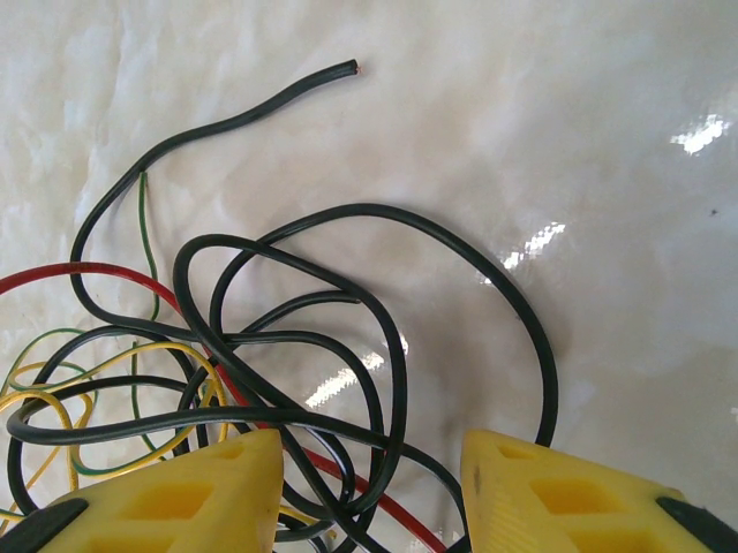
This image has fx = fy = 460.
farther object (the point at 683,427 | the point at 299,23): point at 299,23
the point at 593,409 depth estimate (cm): 10.1
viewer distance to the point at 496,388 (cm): 11.0
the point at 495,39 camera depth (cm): 9.8
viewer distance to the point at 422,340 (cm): 11.7
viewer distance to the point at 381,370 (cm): 12.3
